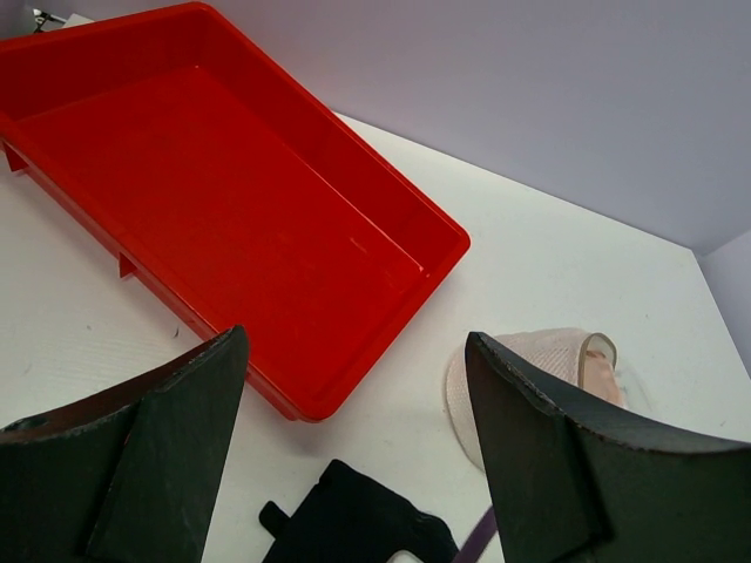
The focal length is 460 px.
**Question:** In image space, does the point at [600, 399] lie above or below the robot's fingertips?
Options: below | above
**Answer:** below

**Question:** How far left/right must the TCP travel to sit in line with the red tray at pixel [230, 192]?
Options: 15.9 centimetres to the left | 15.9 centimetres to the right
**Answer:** 15.9 centimetres to the left

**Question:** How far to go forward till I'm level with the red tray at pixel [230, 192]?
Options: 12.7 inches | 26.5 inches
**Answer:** 12.7 inches

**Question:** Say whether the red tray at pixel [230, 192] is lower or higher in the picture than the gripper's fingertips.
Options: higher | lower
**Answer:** higher

